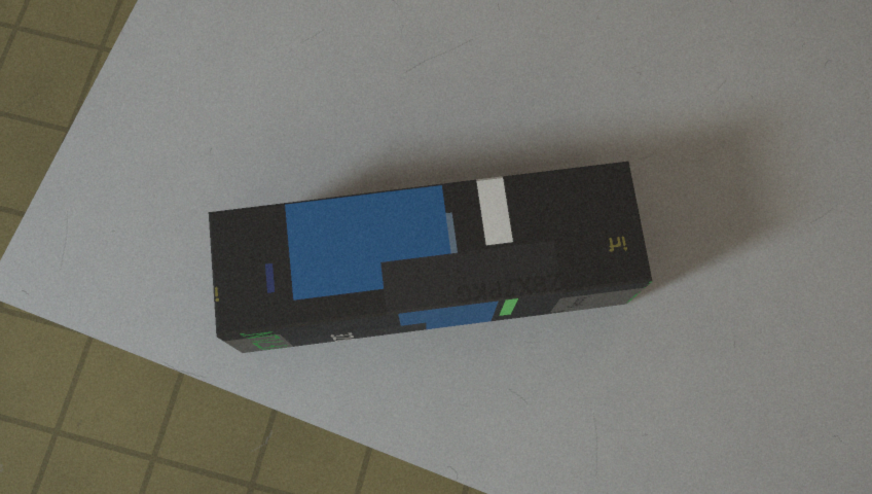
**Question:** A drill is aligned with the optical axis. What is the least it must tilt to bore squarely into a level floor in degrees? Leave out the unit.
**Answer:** 15

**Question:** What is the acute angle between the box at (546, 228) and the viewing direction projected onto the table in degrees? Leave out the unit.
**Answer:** 82

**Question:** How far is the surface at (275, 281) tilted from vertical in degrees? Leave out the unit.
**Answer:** 90

